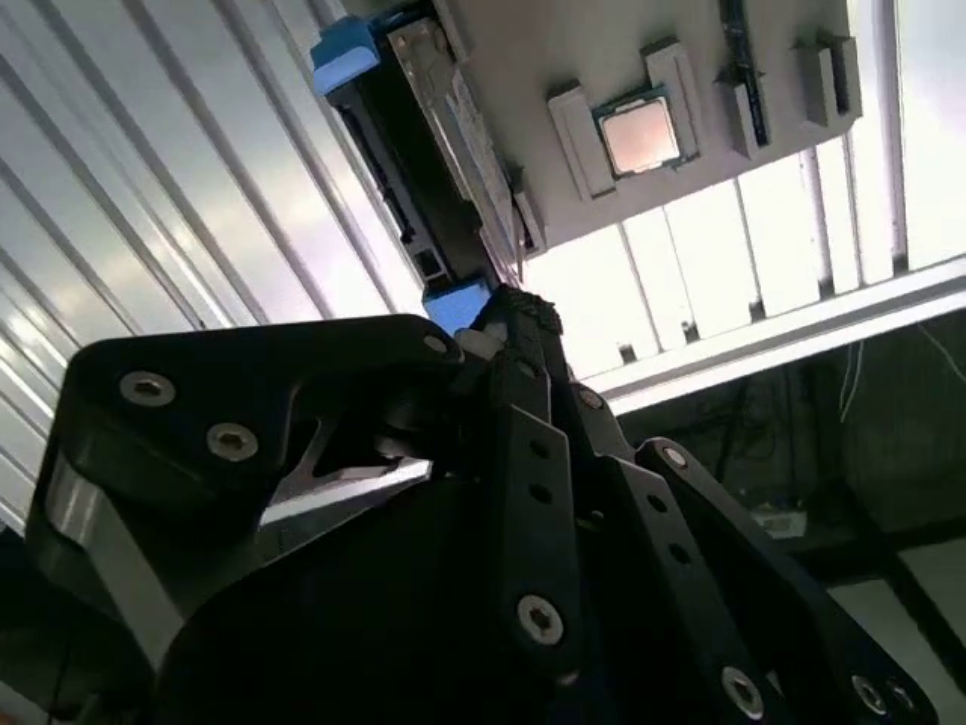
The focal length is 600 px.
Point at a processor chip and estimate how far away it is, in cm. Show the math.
Position in the image: (636, 129)
Endpoints: (629, 103), (649, 168)
Span in the image = √((649 - 629)² + (168 - 103)²) = 68 px
Physical span ≈ 3.2 cm
Distance from the camera = focal length × physical span / span in the image = 600 × 3.2 / 68 = 28.2 cm
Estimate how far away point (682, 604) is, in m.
0.072
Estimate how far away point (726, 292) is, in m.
0.352
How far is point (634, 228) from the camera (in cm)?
33.3
